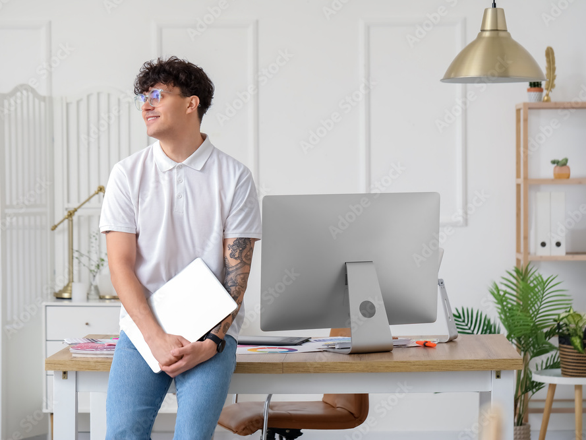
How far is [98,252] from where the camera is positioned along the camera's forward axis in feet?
12.5

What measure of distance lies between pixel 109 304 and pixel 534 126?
2477 mm

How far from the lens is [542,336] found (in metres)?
3.28

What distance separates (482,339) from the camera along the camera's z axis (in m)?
2.21

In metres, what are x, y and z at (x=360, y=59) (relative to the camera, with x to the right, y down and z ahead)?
(0.37, -0.88, 3.77)

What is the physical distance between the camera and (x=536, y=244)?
3645 mm

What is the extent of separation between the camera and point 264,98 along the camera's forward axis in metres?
3.79

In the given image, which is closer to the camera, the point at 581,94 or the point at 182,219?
the point at 182,219

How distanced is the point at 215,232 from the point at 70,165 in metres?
2.18

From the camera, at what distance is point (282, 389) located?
1.89m

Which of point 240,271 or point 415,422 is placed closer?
point 240,271

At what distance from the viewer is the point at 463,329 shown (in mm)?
3436

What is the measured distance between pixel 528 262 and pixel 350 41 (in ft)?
5.01

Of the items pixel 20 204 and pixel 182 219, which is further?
pixel 20 204

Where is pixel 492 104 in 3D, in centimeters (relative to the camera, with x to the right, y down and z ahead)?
(110, -64, 378)

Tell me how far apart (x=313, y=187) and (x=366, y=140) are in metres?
0.39

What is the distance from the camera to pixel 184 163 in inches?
75.1

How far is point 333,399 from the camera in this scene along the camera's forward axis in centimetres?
261

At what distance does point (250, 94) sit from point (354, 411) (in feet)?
6.39

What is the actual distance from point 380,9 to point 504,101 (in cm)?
86

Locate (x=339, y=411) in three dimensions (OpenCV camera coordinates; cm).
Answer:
(17, 71, 254)
